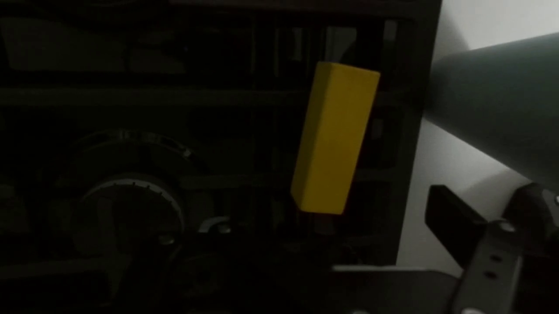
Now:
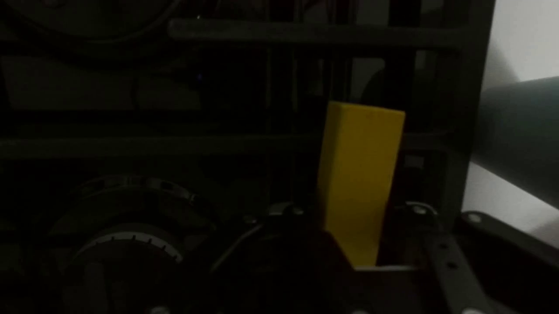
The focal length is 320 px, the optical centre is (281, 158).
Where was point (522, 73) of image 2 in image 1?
[472, 43]
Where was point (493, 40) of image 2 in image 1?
[448, 13]
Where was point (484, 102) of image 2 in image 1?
[437, 67]
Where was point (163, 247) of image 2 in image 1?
[160, 193]
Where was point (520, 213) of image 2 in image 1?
[467, 167]
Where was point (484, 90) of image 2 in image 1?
[436, 55]
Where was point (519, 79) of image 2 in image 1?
[470, 48]
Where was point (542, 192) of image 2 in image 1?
[474, 139]
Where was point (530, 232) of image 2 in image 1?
[475, 183]
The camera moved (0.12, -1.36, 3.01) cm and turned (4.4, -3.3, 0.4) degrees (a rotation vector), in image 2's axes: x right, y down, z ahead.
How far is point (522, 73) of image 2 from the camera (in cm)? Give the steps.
In image 1: (472, 43)
Lens distortion: small
Without the rotation = (472, 43) rotated by (-4.4, 3.3, -0.4) degrees = (492, 65)
Disparity in x = 492 − 522 = -30 px
Pixels from centre = 492 − 281 = 211 px
Depth = (focal length × move right − pixels from centre × move ahead) ÷ disparity = (320 × 0.12 − 211 × 3.01) ÷ (-30) = (38.4 − 635.11) ÷ (-30) = -596.71 ÷ (-30) = 19.9 cm
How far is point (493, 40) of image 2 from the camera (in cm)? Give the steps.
In image 1: (448, 13)
Lens distortion: small
Without the rotation = (448, 13) rotated by (-4.4, 3.3, -0.4) degrees = (465, 36)
Disparity in x = 465 − 493 = -28 px
Pixels from centre = 465 − 281 = 184 px
Depth = (focal length × move right − pixels from centre × move ahead) ÷ disparity = (320 × 0.12 − 184 × 3.01) ÷ (-28) = (38.4 − 553.84) ÷ (-28) = -515.44 ÷ (-28) = 18.4 cm
